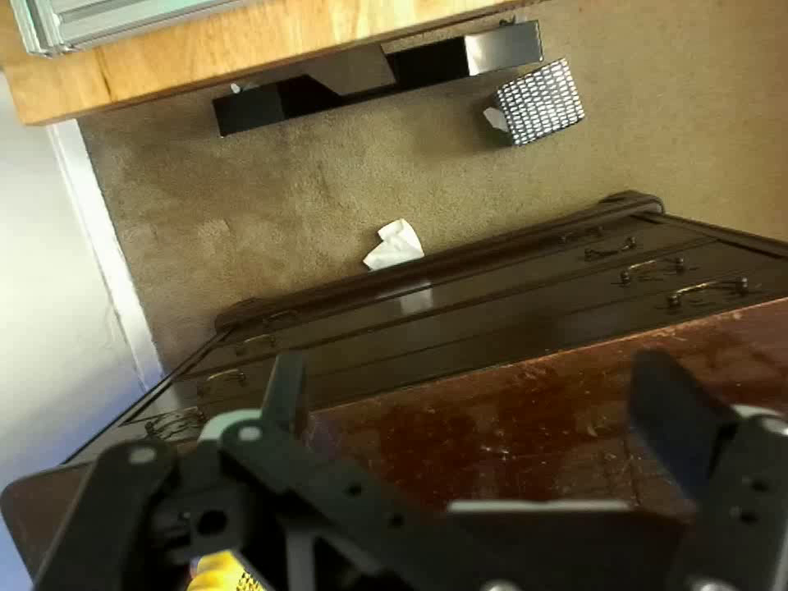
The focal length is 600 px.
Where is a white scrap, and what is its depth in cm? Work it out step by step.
Pixel: (396, 245)
Opposite edges: (369, 252), (417, 236)
Apparent size = sqrt((417 - 369)**2 + (252 - 236)**2) = 51 px
Physical size ~ 10.9 cm
Distance = focal length * physical size / apparent size = 600 * 10.9 / 51 = 128.2 cm
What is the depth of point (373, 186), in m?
1.29
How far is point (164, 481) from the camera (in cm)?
10.2
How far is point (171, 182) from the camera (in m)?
1.33
